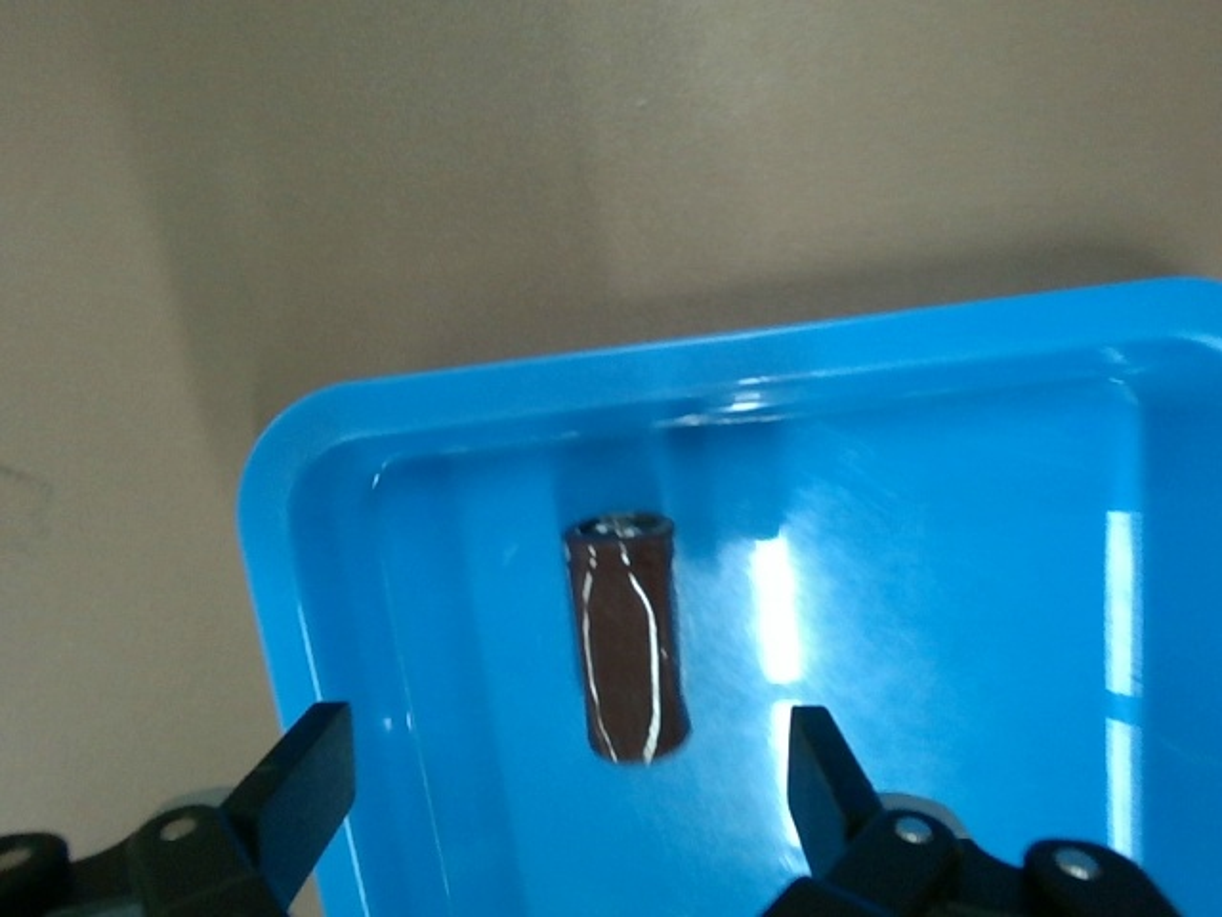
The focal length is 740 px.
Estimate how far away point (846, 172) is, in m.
0.20
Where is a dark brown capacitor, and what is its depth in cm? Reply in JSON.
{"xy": [621, 554], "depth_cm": 18.8}
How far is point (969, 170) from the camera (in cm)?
19.4
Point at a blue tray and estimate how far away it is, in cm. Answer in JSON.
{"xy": [948, 514], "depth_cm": 20.8}
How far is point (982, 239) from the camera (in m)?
0.20
